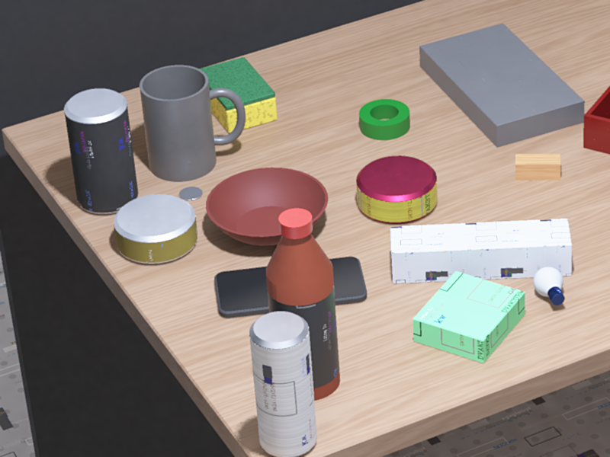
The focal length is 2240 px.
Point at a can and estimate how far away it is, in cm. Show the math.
Pixel: (155, 229)
Opposite edges: (115, 234), (196, 224)
Span in pixels = sqrt((196 - 115)**2 + (234 - 224)**2) = 82 px
Actual span ~ 8.3 cm
Depth = focal length * actual span / span in pixels = 2240 * 8.3 / 82 = 226.7 cm
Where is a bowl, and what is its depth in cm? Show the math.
Pixel: (262, 202)
Opposite edges: (206, 206), (325, 206)
Span in pixels = 325 - 206 = 119 px
Actual span ~ 12.5 cm
Depth = focal length * actual span / span in pixels = 2240 * 12.5 / 119 = 235.3 cm
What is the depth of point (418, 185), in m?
2.332
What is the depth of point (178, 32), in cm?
263.8
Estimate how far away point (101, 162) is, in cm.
234.4
